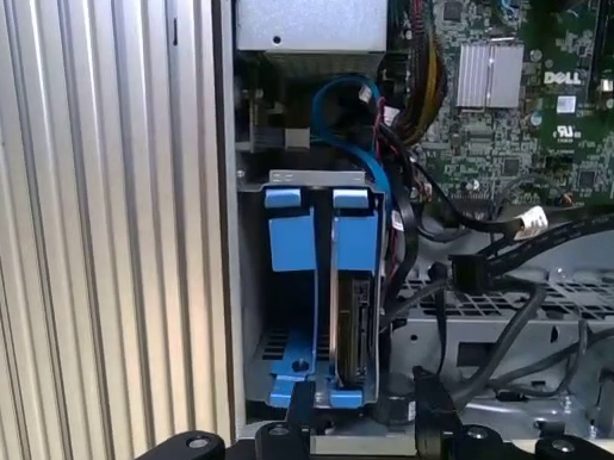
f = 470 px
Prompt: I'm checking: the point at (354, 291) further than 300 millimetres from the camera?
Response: No.

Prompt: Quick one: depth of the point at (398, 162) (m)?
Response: 0.282 metres from the camera.

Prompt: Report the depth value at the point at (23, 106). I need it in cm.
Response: Looks like 37.8 centimetres.

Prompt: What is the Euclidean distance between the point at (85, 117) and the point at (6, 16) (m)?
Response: About 0.089 metres apart.

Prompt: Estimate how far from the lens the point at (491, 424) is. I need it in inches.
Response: The camera is 10.1 inches from the point at (491, 424).

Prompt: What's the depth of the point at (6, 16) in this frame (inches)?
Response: 14.4 inches.

